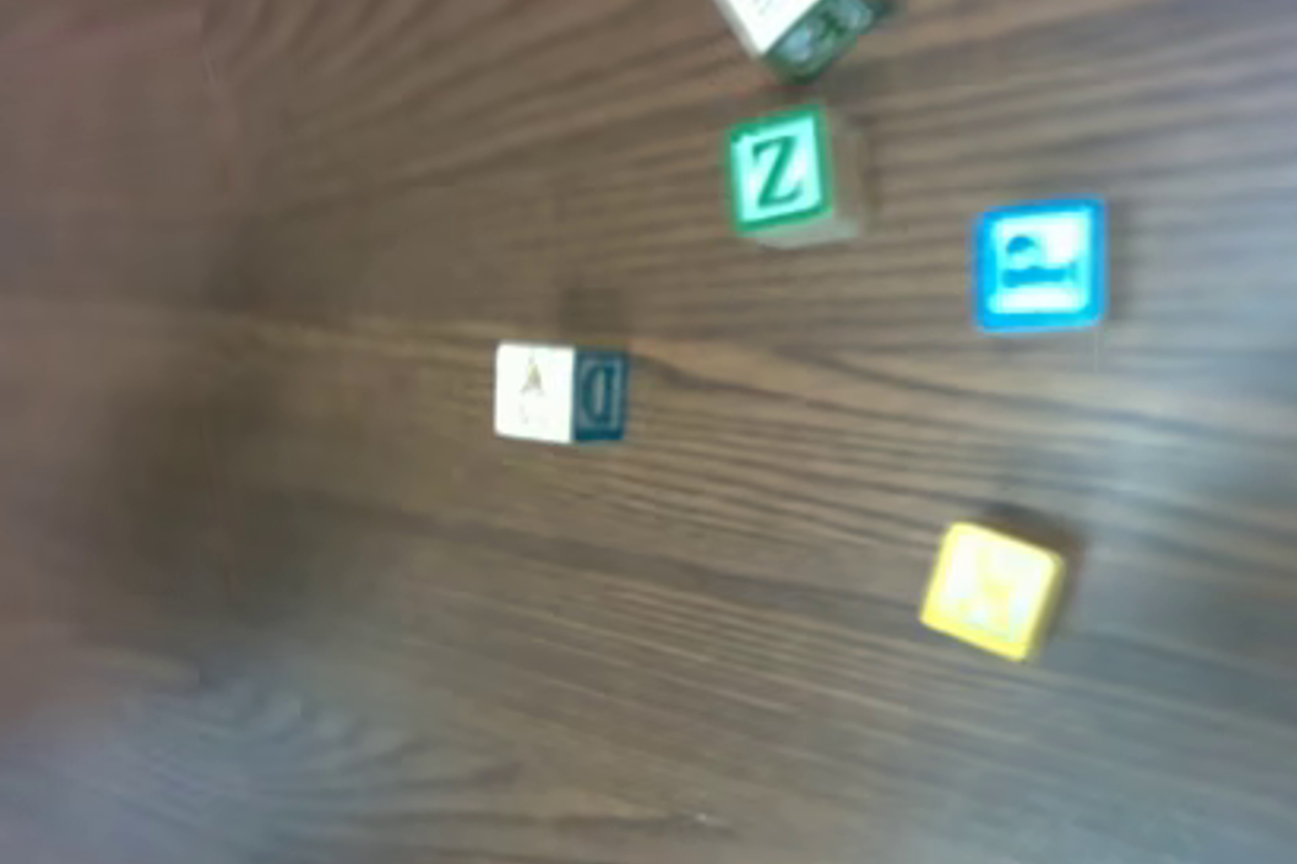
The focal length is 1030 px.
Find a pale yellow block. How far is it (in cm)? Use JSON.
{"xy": [991, 596], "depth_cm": 26.9}
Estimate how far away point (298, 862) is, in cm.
45.7
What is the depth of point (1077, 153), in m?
0.274
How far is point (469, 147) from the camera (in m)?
0.363
